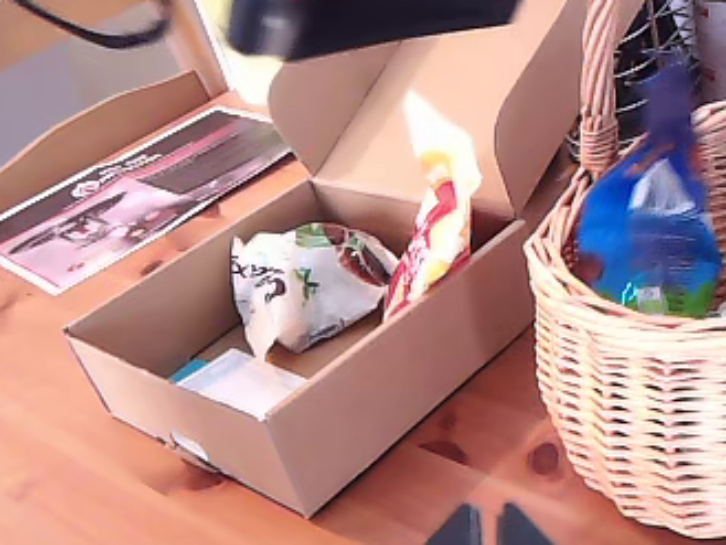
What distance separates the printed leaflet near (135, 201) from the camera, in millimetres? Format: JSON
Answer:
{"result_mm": 963}
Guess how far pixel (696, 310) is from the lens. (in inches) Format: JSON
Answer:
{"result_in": 16.6}
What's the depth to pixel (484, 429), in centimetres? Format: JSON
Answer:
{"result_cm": 53.3}
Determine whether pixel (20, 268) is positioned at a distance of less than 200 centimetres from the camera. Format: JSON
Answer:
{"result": true}
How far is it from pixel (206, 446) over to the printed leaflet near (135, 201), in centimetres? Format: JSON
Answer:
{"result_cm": 46.6}
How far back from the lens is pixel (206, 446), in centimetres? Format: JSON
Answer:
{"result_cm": 54.4}
